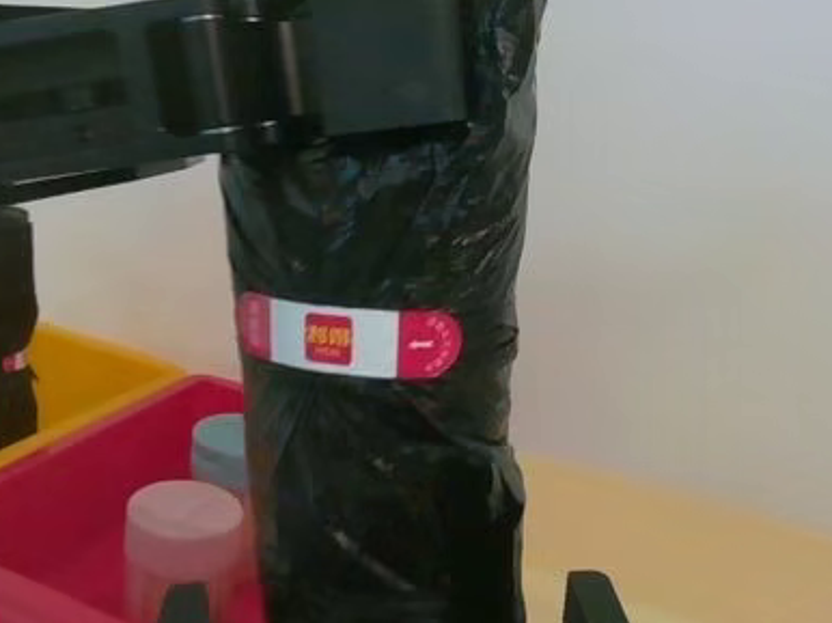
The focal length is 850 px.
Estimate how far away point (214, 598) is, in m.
0.369
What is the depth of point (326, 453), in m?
0.134
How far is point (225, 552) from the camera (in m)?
0.363
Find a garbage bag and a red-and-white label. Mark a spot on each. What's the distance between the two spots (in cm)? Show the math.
Garbage bag: at (373, 244), depth ≈ 11.9 cm
Red-and-white label: at (339, 341), depth ≈ 12.5 cm
Offset in the image plane ≈ 1.4 cm
Depth offset = 12.5 - 11.9 = 0.6 cm
Distance = √(offset in the image plane² + depth offset²) = √(1.4² + 0.6²) = 1.5 cm
